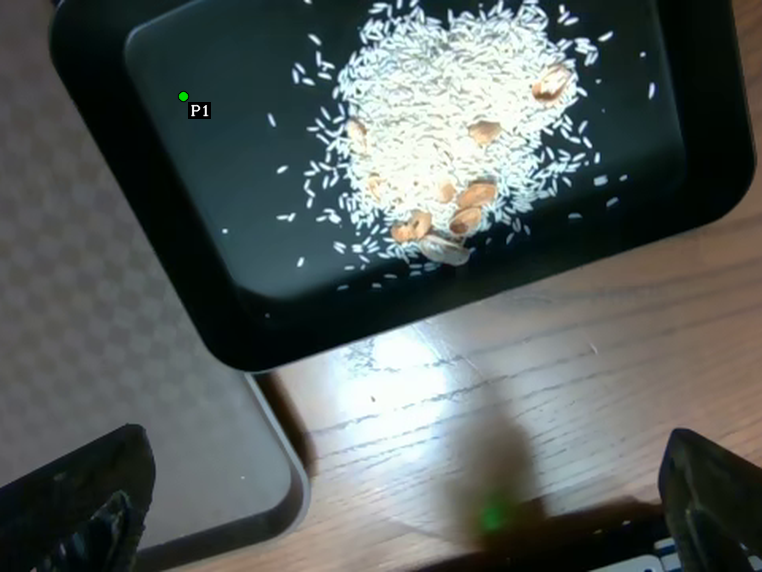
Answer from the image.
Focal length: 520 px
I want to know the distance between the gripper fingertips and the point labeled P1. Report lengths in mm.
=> 234
